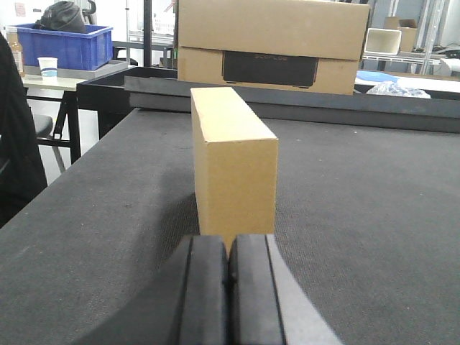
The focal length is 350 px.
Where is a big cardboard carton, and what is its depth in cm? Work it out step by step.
Position in the image: (269, 46)
Edge pixels: (178, 34), (362, 50)
Apparent size = √((362 − 178)² + (50 − 34)²) = 185 px
Actual size ≈ 47.4 cm
Distance = focal length × actual size / apparent size = 350 × 47.4 / 185 = 89.7 cm
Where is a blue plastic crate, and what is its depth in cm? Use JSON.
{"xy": [61, 46], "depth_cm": 150.2}
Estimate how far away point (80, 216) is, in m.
0.435
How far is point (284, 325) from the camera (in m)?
0.073
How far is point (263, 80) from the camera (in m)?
0.950
